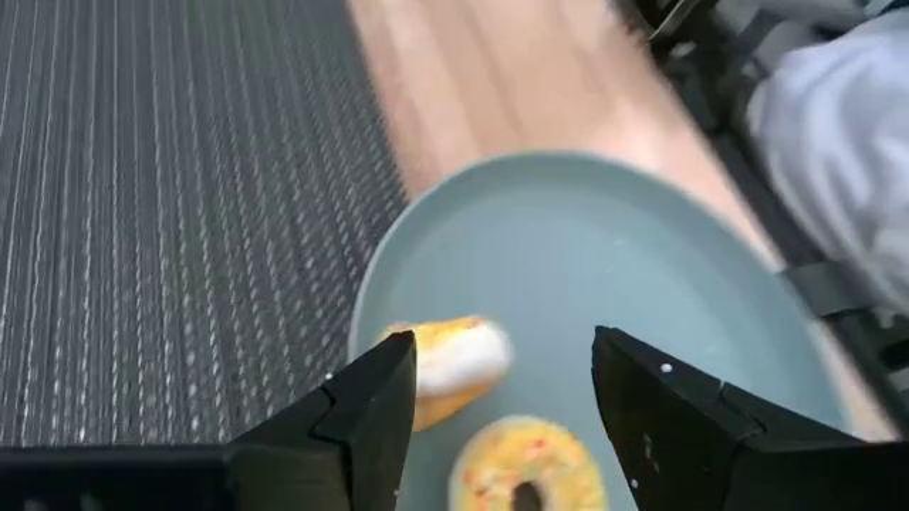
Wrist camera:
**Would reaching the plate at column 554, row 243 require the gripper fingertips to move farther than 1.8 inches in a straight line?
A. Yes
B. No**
A

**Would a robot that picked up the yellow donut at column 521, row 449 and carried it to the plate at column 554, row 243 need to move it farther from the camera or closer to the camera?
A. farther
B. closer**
A

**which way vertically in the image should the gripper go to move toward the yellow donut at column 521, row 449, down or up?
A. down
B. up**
A

